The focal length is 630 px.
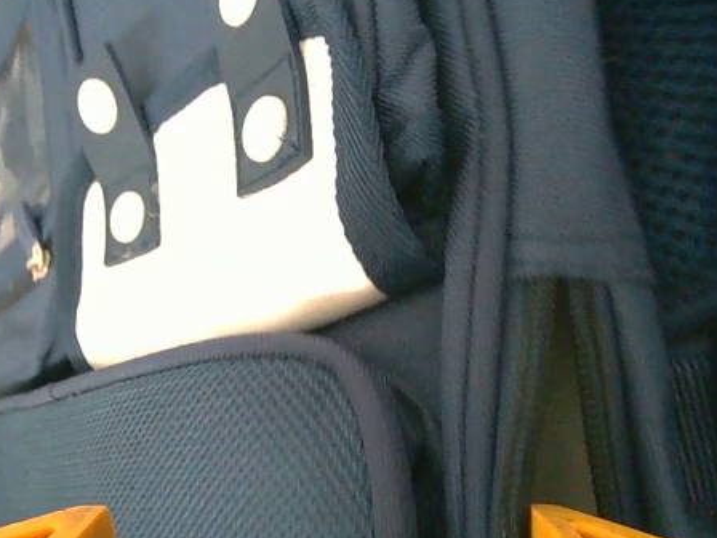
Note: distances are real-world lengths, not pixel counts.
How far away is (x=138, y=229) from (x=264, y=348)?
0.222ft

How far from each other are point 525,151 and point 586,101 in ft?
0.040

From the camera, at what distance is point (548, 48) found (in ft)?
0.342

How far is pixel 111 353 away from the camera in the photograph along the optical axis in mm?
174

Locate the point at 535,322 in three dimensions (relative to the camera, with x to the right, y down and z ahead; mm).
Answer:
(27, 8, 98)

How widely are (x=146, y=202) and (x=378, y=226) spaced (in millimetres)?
84

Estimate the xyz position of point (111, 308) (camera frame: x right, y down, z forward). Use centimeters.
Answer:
(-7.2, 1.1, 17.6)

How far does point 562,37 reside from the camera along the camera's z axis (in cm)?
10.4

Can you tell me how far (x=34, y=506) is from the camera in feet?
0.564

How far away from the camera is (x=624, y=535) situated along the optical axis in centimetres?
8.0

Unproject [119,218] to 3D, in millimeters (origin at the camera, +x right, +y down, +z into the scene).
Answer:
(-70, -15, 179)

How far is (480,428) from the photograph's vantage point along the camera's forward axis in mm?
96

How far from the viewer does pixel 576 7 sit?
10.5 cm

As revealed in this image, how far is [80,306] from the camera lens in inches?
7.42

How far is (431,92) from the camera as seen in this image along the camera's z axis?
0.111 meters
